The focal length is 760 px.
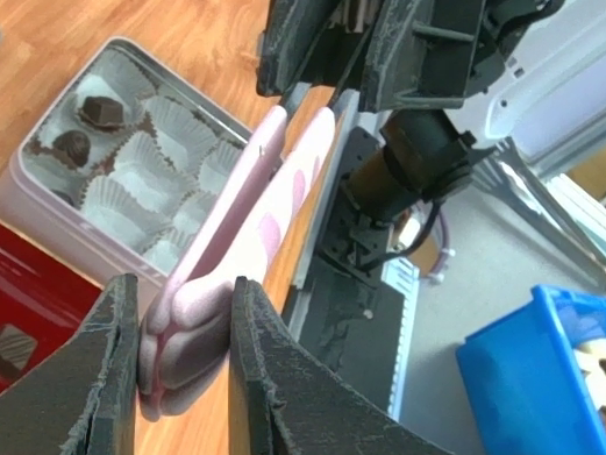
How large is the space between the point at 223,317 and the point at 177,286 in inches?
0.41

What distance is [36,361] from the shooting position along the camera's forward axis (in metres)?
0.462

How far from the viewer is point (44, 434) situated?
7.3 cm

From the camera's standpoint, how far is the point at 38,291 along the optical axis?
0.489 meters

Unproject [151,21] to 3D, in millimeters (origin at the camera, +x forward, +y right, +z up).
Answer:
(715, -148, 199)

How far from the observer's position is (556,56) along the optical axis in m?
0.590

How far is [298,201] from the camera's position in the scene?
182mm

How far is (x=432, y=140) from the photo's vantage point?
2.193 feet

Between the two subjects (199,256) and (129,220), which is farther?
(129,220)

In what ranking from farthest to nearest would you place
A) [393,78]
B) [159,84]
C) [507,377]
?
[507,377]
[159,84]
[393,78]

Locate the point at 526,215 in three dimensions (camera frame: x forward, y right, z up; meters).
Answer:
(0.954, 0.261, 0.014)

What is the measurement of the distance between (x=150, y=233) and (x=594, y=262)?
64.6 centimetres

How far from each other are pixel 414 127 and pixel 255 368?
59.6 cm

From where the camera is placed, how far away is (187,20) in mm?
750

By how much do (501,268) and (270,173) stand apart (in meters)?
0.727

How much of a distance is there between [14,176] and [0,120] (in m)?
0.093

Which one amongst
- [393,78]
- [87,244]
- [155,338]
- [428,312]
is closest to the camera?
[155,338]

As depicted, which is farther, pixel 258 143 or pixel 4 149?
pixel 4 149

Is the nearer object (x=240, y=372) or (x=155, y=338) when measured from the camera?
(x=240, y=372)

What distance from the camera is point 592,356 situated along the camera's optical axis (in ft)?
2.535

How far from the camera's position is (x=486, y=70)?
406 mm

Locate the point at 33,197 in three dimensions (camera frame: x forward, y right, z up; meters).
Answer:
(0.474, -0.177, 0.019)

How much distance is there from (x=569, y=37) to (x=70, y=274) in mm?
396
